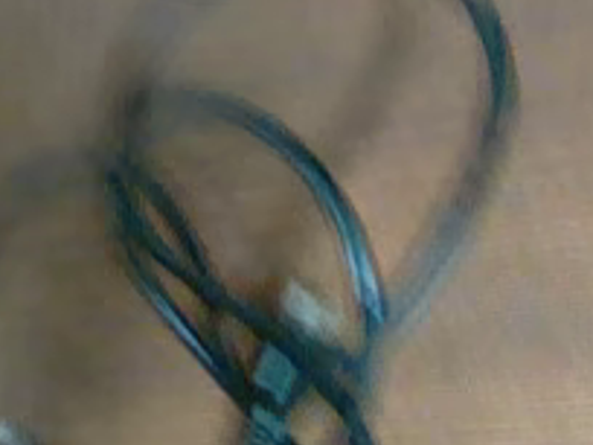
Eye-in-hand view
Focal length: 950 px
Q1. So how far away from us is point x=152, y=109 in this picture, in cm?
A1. 33.4cm

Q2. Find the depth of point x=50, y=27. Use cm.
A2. 35.7cm

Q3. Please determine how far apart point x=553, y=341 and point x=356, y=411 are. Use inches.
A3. 2.2in

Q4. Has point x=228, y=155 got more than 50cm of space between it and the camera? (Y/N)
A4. N

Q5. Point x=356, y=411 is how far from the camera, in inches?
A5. 11.2in

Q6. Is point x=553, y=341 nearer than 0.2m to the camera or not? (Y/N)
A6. N

